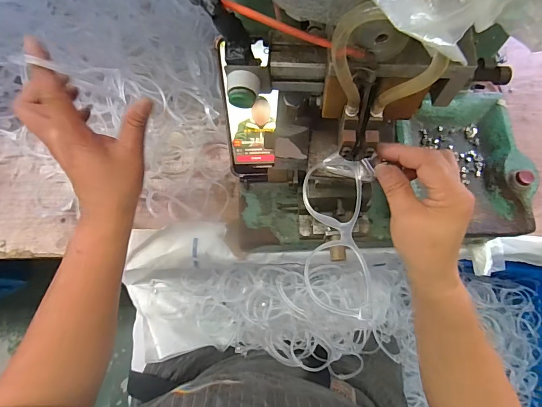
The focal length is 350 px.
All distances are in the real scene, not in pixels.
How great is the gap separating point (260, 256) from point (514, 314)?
2.510ft

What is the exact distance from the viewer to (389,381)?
0.550 meters

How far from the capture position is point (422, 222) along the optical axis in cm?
25.8

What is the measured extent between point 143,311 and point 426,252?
49.4 centimetres

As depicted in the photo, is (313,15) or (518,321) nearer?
(313,15)

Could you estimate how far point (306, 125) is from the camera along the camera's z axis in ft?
1.027

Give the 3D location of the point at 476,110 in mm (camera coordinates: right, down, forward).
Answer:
(269, -122, 443)

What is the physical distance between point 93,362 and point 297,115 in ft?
1.000

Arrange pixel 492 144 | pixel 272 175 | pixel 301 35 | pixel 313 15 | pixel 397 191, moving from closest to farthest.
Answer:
pixel 313 15 < pixel 301 35 < pixel 397 191 < pixel 272 175 < pixel 492 144

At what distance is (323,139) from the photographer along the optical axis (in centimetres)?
31.5

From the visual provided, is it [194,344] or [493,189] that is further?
[194,344]

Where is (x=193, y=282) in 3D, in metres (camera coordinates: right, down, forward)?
(-0.135, 0.139, 0.630)

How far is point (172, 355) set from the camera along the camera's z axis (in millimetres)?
558

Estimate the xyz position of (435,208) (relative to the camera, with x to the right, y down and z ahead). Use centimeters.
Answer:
(12.4, 0.4, 25.6)

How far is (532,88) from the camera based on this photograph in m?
0.524

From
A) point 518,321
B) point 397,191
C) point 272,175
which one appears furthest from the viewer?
point 518,321

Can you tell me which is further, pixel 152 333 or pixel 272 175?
pixel 152 333

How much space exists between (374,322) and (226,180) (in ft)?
1.115

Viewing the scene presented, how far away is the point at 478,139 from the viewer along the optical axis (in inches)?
17.35

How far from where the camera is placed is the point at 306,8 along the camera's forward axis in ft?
0.588

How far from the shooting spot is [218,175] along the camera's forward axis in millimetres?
507

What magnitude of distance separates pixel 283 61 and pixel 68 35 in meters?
0.337

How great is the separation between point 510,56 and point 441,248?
46.7 centimetres
